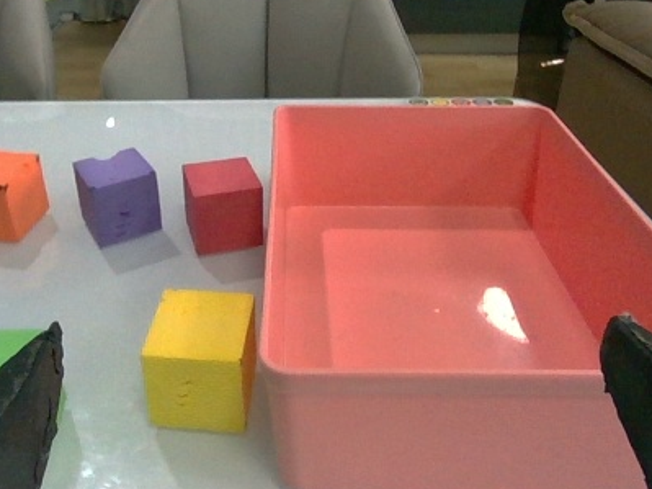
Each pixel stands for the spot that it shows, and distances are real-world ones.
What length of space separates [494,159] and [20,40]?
0.75 meters

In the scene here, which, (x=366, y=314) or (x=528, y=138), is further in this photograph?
(x=528, y=138)

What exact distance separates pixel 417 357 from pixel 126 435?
206 millimetres

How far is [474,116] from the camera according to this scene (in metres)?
0.59

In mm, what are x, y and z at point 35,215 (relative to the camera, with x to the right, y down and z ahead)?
(-273, -27, 586)

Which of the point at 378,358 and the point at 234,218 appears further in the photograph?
the point at 234,218

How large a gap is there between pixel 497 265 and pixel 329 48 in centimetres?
57.7

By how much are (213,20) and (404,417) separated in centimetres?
83.1

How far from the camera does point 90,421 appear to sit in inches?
16.34

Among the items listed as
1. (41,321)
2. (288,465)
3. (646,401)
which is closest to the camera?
(646,401)

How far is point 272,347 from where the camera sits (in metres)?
0.36

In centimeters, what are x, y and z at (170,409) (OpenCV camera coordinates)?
(-9.6, 10.2, 40.3)

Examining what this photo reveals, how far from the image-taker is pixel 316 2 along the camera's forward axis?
39.83 inches

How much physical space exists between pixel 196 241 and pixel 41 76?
1.864 feet

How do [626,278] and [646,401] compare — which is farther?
[626,278]

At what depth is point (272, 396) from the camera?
13.36 inches

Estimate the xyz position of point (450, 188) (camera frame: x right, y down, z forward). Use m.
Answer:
(0.116, -0.053, 0.631)

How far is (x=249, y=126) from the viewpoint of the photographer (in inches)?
30.82

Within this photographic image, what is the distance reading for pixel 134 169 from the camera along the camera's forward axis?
55.7 cm

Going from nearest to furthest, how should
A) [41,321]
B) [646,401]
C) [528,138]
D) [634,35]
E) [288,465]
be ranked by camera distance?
1. [646,401]
2. [288,465]
3. [41,321]
4. [528,138]
5. [634,35]

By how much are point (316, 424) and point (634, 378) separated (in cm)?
26.3

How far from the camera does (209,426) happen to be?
410mm

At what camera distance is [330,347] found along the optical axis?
0.48 meters
